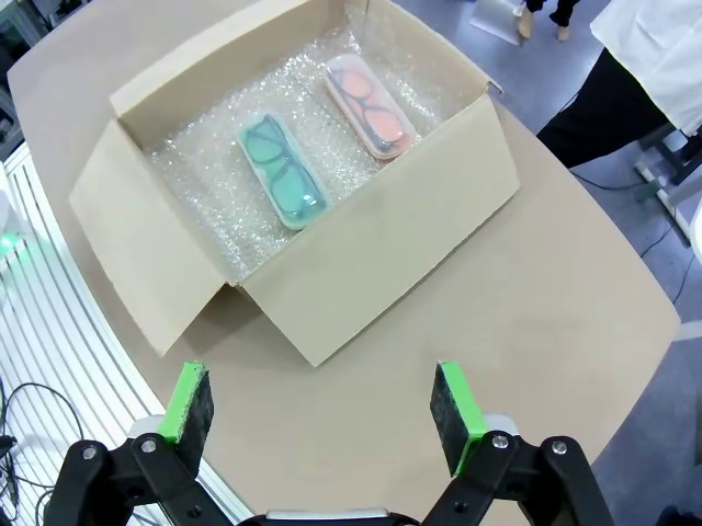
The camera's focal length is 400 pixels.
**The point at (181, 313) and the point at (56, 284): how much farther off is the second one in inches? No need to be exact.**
8 inches, approximately.

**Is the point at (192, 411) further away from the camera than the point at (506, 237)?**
no

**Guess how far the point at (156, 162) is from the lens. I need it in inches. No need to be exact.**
Its depth is about 18 inches.

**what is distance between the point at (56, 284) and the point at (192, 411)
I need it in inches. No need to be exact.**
Just about 25 inches.

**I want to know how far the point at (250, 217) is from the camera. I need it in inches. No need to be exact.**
It's roughly 17 inches from the lens.

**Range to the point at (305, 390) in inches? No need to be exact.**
16 inches, roughly.

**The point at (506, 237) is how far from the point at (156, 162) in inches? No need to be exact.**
They're about 18 inches apart.

